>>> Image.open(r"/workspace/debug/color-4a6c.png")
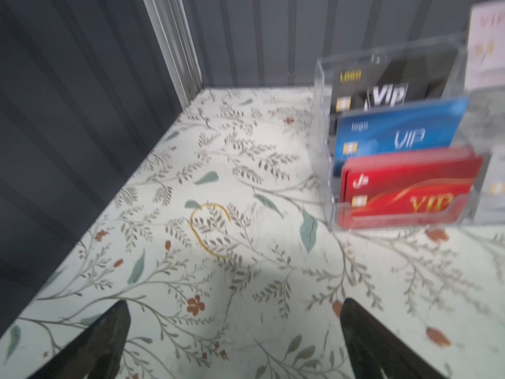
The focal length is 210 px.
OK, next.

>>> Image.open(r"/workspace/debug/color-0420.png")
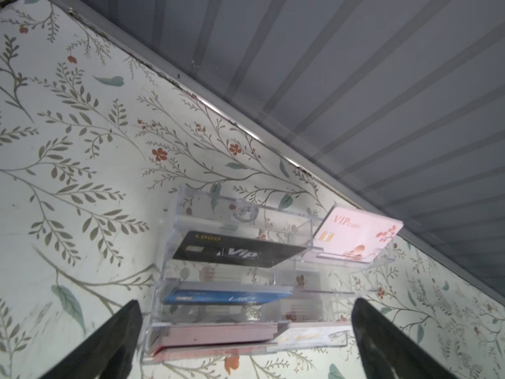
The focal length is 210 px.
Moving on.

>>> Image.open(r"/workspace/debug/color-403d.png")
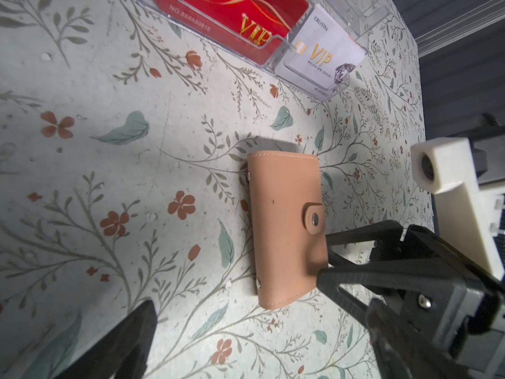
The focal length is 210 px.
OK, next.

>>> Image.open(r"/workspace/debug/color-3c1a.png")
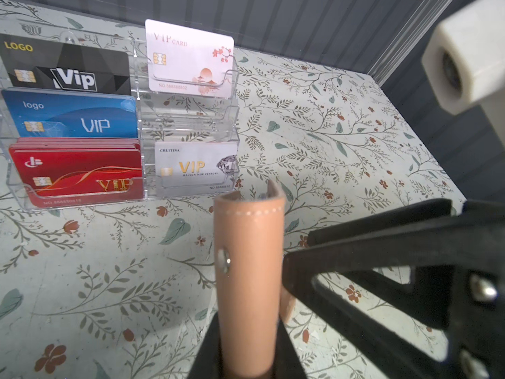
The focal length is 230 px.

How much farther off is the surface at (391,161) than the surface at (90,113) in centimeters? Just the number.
25.4
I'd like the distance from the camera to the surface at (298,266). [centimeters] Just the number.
10.5
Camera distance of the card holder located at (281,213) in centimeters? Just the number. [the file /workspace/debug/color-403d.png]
15.7
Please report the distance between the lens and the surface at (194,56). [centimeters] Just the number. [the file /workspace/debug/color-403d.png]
14.9
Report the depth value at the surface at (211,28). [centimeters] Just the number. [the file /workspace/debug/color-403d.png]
14.9
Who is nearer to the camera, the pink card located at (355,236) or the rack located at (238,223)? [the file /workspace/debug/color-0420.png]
pink card
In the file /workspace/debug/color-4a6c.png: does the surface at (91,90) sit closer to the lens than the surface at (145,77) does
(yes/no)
Yes.
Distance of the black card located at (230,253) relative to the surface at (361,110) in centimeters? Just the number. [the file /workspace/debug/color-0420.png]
24.2
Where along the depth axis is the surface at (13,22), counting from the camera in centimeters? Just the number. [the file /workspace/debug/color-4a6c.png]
18.7
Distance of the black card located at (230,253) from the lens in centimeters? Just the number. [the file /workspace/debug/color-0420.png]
15.3
